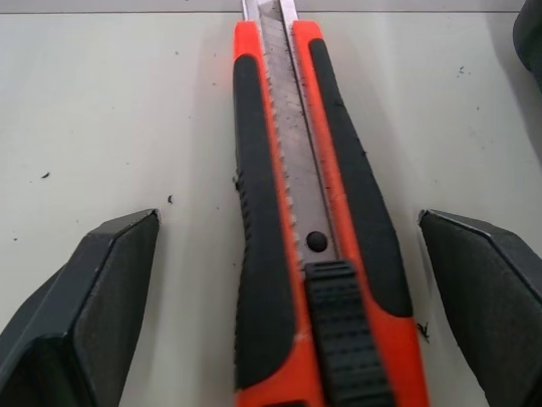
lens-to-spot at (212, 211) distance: 10.6 cm
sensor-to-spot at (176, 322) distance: 9.2 cm
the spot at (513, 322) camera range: 6.7 cm
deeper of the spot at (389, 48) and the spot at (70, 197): the spot at (389, 48)
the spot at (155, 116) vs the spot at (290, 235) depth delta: 3.5 cm
